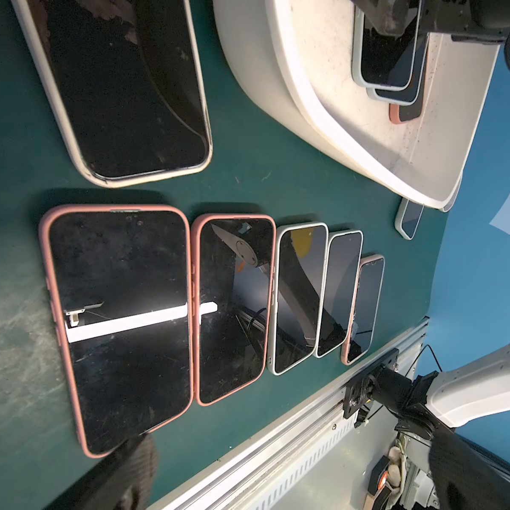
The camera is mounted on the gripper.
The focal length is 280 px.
Question: How much does the wrist need to advance for the fingertips to be even with the pink-cased phone at <63, 209>? (in centimetres) Answer in a sentence.
Answer: For the fingertips to be even with the pink-cased phone at <63, 209>, the arm must advance 7.3 centimeters.

Question: How far left or right should I steer the arm to line up with the top phone at <114, 54>? (in centimetres) Answer in a sentence.
Answer: Taken left-right from the claw, the top phone at <114, 54> is located 8.6 centimeters to the left.

Question: Before grasping the pink-cased phone at <63, 209>, what lateral and vertical alignment move is needed? (in centimetres) Answer in a sentence.
Answer: Relative to where the gripper currently aims, the pink-cased phone at <63, 209> lies 11.1 centimeters to the left and 5.3 centimeters up.

Question: How far should I advance the hand so its fingertips are level with the top phone at <114, 54>? (in centimetres) Answer in a sentence.
Answer: Counting only the direction the gripper points, the top phone at <114, 54> is ahead of the jaw tips by 10.4 centimeters.

